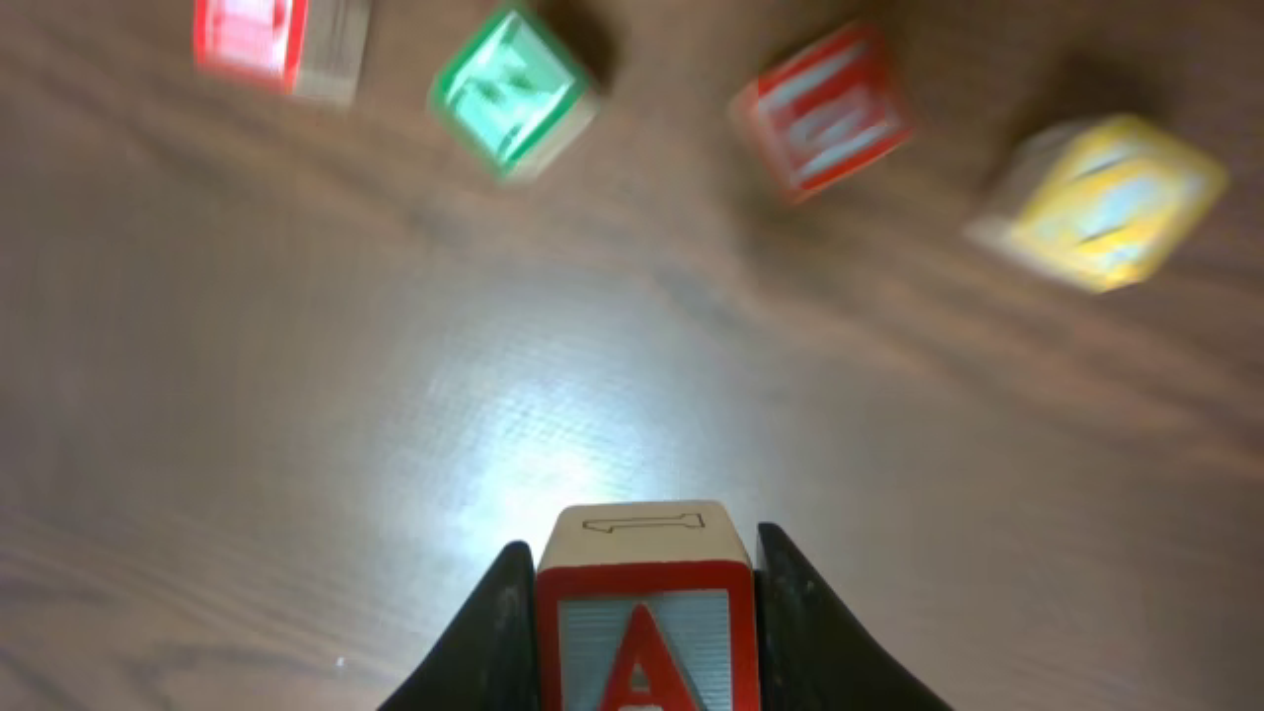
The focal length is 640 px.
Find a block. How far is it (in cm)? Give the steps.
Location: (1108, 188)
Edges: (1021, 149), (1169, 250)
Apparent span = √((1169 − 1021)² + (250 − 149)²) = 179 px
Physical span ≈ 4.3 cm
Distance from the camera = focal length × physical span / apparent span = 640 × 4.3 / 179 = 15.4 cm
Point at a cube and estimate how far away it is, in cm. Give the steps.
Location: (510, 95)
Edges: (467, 143), (563, 47)
Apparent span = √((563 − 467)² + (143 − 47)²) = 136 px
Physical span ≈ 3.4 cm
Distance from the camera = focal length × physical span / apparent span = 640 × 3.4 / 136 = 16.0 cm
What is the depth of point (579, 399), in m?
0.212
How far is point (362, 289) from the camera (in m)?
0.212
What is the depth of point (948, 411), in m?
0.196
